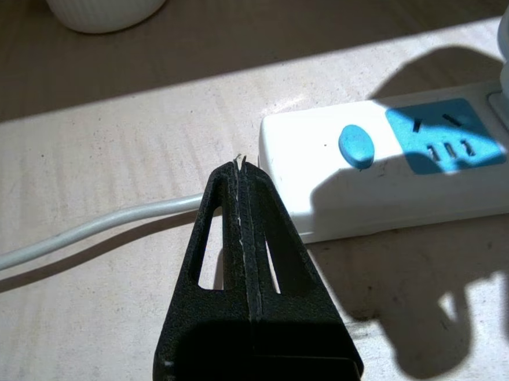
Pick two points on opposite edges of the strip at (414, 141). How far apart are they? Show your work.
Physical size ~ 5.1 cm
Edges: (408, 95), (426, 224)
Size in the image = sqrt((426 - 408)**2 + (224 - 95)**2) = 130 px
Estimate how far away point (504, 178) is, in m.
0.131
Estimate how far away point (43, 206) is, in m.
0.191
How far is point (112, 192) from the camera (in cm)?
18.9
